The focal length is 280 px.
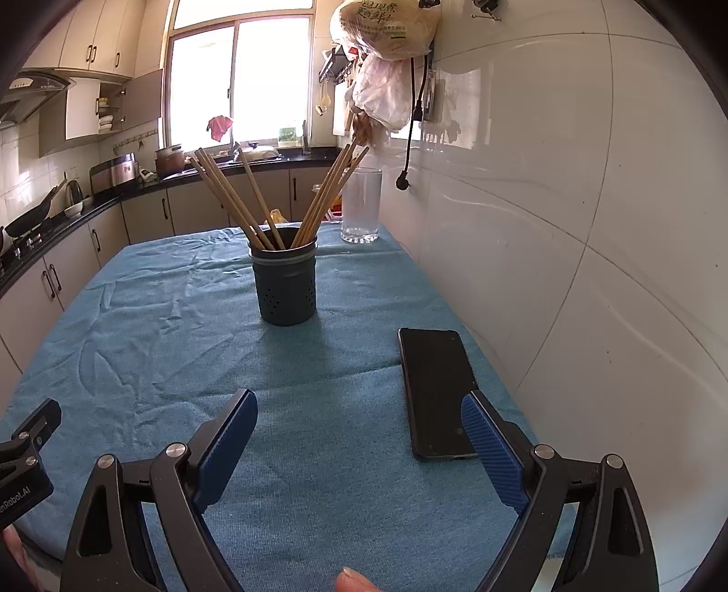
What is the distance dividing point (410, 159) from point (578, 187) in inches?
21.67

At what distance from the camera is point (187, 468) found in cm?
6.0

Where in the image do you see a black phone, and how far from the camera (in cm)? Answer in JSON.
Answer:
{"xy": [435, 387], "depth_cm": 25.6}

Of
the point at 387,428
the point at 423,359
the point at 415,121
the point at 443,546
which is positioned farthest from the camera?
the point at 415,121

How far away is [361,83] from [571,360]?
2.630 ft

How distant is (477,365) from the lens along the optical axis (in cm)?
29.3

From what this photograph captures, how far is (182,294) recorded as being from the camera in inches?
14.96

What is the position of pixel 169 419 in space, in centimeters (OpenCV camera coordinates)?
(-18.2, 10.0, 20.9)

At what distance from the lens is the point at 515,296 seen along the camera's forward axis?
1.301 feet

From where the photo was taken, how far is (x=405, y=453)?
0.689ft

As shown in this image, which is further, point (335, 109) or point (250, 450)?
point (335, 109)

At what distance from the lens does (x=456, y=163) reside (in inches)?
19.43

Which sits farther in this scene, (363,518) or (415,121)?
(415,121)

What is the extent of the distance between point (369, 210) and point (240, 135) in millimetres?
1762

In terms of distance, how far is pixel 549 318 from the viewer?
1.072 ft

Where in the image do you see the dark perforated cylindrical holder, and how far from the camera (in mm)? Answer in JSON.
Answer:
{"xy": [285, 285], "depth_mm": 304}

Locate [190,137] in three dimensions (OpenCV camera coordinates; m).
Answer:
(-1.269, -1.339, 1.511)

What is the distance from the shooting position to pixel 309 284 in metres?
0.324

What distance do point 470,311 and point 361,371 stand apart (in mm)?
340
